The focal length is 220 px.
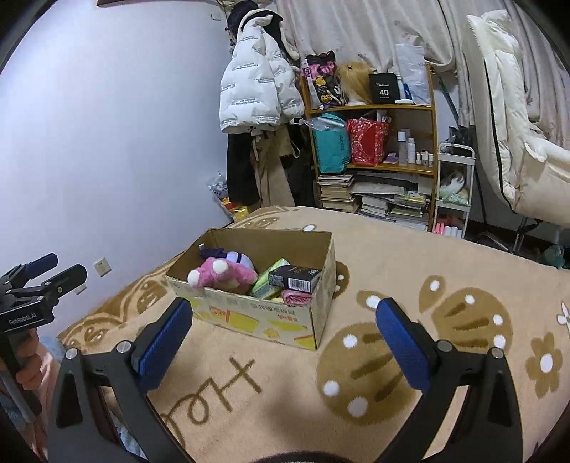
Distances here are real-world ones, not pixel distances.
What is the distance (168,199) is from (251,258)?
103.4 centimetres

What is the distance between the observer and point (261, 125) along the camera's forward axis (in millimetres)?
1036

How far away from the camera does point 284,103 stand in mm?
979

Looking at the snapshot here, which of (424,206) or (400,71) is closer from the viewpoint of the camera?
(400,71)

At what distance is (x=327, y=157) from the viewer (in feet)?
3.69

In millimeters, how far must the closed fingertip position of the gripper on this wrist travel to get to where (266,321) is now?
166

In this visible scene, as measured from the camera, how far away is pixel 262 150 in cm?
119.4

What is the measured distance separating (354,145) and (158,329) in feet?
3.88

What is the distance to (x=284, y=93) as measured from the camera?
94.3cm

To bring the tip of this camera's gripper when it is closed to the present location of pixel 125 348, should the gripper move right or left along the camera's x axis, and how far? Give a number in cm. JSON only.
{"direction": "left", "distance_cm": 6.2}

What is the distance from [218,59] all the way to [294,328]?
1.71m

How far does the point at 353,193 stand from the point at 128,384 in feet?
4.17

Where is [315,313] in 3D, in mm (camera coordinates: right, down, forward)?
(37, 91, 248)

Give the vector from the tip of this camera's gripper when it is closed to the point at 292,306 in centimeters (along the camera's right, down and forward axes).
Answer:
(0.8, 4.1, 10.5)

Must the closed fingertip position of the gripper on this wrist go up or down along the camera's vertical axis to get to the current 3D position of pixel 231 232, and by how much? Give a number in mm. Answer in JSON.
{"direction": "up", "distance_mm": 43}

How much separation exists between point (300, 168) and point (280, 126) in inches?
11.65

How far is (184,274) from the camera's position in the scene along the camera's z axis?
361 mm

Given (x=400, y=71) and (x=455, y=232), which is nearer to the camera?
(x=400, y=71)

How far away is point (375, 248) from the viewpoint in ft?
1.52

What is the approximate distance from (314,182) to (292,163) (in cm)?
17.8

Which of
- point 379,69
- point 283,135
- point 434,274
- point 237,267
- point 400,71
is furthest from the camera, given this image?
point 283,135

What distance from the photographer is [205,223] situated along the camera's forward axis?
1433 mm

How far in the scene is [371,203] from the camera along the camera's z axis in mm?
1169

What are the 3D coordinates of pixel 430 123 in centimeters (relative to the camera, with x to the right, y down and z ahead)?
(82.6, -63.9, 91.6)

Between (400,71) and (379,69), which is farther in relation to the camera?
(379,69)

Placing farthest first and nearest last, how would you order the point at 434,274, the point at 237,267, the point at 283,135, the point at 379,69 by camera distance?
the point at 283,135 → the point at 379,69 → the point at 434,274 → the point at 237,267

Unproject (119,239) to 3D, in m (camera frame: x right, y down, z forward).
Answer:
(-0.948, 0.017, 1.006)
